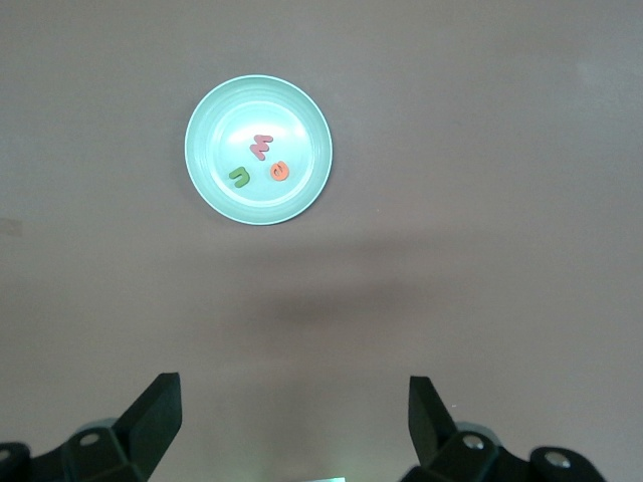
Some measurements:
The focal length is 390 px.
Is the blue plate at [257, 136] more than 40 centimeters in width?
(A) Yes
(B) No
B
